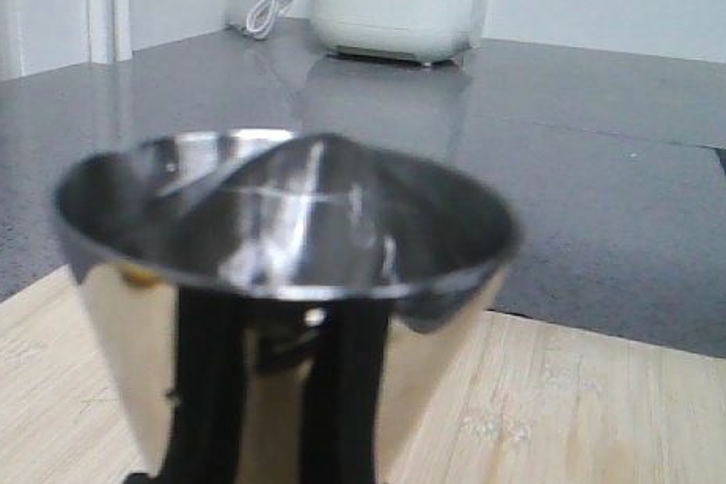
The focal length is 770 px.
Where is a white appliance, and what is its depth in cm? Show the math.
Pixel: (393, 10)
Opposite edges: (313, 13), (484, 13)
Span in the image = 484 − 313 = 171 px
Actual span ≈ 20.7 cm
Distance from the camera = focal length × actual span ÷ span in the image = 770 × 20.7 ÷ 171 = 93.2 cm
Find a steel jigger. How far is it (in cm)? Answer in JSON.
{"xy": [261, 269], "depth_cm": 10.2}
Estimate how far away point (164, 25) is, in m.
0.97
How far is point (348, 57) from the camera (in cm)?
97.4
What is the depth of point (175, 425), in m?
0.08
